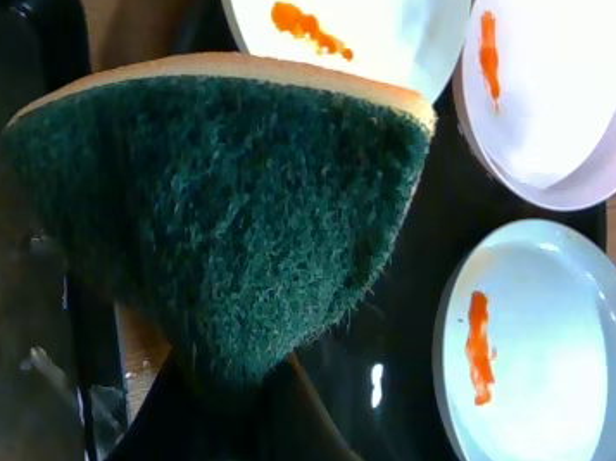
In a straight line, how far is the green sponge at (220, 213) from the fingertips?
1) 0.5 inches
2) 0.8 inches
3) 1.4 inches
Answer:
3
